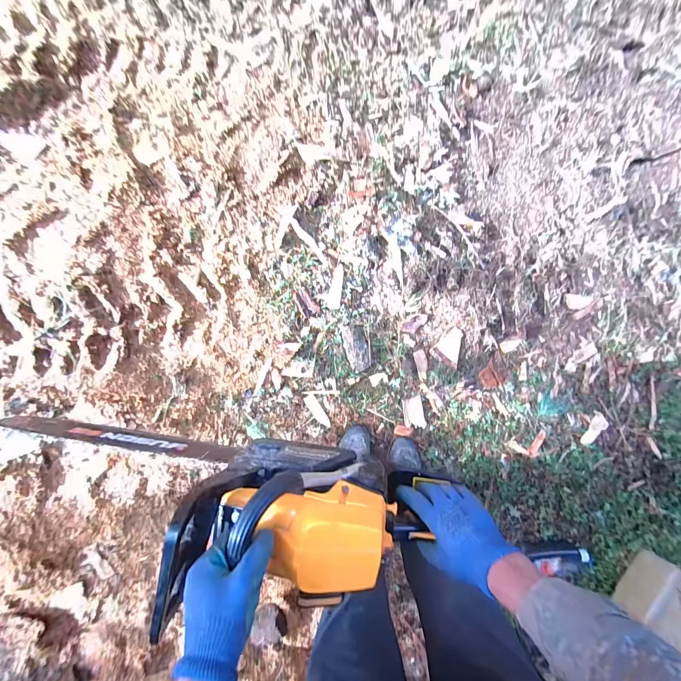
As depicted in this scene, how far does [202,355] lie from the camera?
3.130ft

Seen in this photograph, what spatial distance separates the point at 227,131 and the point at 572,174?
47.16 inches

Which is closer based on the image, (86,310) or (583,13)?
(86,310)

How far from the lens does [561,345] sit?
3.706ft

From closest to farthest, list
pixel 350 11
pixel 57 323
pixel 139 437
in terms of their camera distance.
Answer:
pixel 139 437 → pixel 57 323 → pixel 350 11

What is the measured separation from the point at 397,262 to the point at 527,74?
0.867 m

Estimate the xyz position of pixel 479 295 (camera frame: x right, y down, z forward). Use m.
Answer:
(0.462, -0.153, 1.054)

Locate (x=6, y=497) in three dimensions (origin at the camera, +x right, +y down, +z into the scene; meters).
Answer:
(-0.871, 0.406, 0.869)

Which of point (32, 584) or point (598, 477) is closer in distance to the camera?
point (32, 584)

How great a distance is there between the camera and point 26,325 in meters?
0.857

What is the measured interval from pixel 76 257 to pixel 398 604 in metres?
1.451

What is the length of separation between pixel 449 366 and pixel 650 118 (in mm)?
1234

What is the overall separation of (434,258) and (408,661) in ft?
4.266

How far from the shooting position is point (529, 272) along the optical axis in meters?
1.111

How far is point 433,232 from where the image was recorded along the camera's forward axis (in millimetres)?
1058

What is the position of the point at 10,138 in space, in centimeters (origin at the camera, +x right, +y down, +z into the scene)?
(-90.1, -55.4, 88.7)

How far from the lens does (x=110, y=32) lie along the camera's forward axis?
93.9 cm

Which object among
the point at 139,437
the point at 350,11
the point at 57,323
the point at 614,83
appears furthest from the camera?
the point at 614,83

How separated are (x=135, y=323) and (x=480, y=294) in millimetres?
1042

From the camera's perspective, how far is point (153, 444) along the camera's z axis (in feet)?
1.870

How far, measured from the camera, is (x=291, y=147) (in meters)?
0.969

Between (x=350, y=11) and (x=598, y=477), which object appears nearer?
(x=350, y=11)

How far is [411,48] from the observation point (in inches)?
42.07
